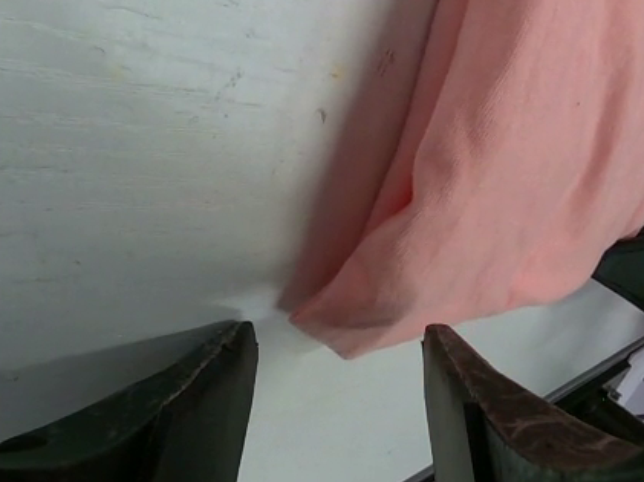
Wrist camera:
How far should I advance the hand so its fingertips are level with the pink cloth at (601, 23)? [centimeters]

5.5cm

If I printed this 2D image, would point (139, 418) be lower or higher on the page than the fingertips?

lower

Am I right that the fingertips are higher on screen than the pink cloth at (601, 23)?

no

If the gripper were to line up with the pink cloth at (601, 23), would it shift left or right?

right

